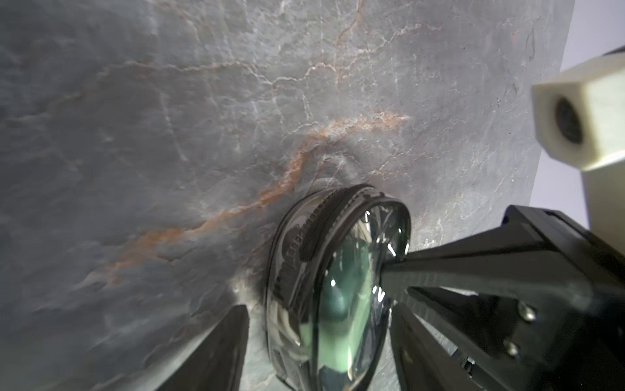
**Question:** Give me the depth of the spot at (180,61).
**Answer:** 74 millimetres.

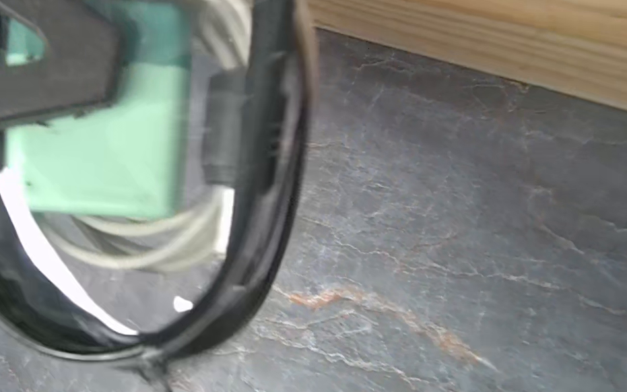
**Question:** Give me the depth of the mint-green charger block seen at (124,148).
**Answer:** 90 millimetres.

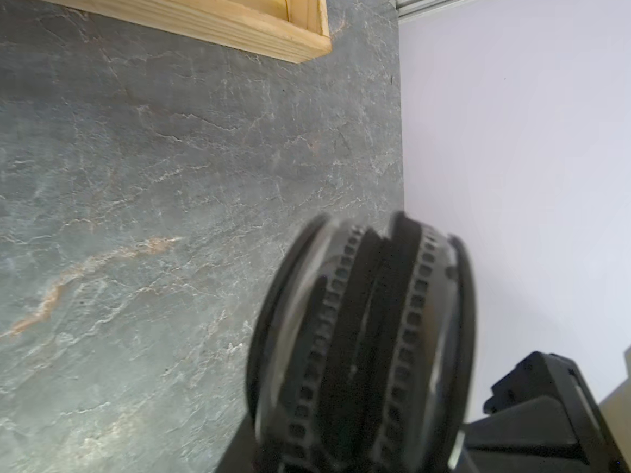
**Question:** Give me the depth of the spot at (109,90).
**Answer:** 268 millimetres.

